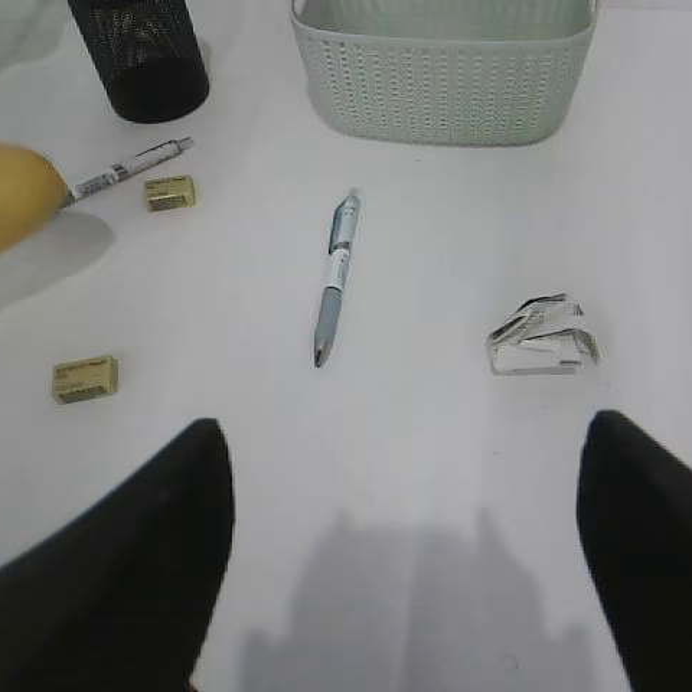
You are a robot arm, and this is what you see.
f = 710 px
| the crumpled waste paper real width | 2.3 inches. |
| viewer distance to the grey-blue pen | 16.9 inches. |
